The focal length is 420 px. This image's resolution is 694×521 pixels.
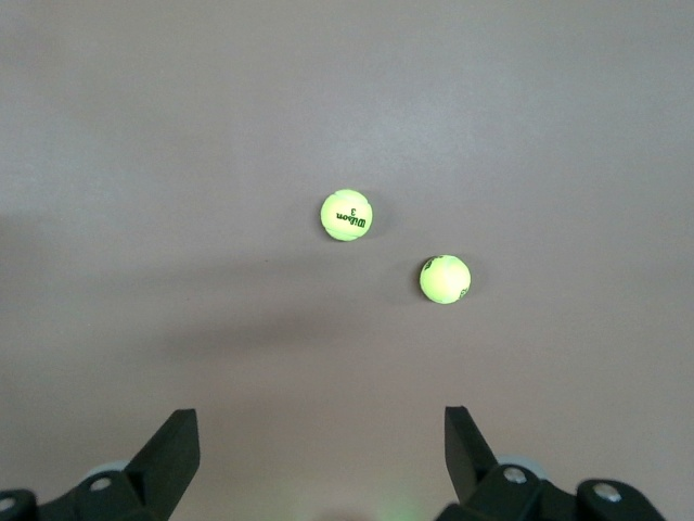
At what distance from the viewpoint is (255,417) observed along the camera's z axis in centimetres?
65.5

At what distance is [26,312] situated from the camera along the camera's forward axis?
61.6 centimetres

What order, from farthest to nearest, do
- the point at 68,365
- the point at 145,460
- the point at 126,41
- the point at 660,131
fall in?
the point at 68,365, the point at 660,131, the point at 126,41, the point at 145,460

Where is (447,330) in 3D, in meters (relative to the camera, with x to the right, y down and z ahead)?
(0.149, 0.104, 0.637)

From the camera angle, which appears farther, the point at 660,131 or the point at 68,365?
the point at 68,365

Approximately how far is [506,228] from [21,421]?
79.8cm

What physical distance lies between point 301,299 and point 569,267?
0.403 meters

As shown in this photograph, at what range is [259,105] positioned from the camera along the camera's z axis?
0.575 m

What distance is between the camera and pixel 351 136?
0.585 meters

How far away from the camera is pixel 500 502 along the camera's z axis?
9.5 cm

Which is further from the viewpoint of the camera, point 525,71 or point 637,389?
point 637,389

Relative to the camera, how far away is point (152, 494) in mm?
116

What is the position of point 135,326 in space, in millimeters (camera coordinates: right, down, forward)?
(-321, 96, 625)

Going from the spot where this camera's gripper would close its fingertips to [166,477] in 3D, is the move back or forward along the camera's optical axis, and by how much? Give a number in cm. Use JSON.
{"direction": "back", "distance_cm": 4.0}

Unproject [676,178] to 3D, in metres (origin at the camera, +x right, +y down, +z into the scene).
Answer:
(0.475, -0.122, 0.604)

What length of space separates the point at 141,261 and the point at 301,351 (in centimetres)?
27.0

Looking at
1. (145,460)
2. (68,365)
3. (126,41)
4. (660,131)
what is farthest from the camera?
(68,365)

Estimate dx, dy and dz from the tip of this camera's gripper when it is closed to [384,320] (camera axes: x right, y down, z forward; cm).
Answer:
(6.3, 2.8, 46.9)

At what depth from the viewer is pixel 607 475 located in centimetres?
68.7

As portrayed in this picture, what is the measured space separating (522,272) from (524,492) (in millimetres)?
571

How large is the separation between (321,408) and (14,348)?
18.57 inches

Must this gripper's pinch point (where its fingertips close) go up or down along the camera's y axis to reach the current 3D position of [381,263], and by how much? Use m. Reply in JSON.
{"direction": "up", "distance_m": 0.058}

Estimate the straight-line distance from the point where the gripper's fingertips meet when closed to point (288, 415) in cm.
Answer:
53.0

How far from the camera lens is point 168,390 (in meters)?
0.643

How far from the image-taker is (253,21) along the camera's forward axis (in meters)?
0.556

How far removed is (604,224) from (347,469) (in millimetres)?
548

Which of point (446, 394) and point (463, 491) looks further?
point (446, 394)
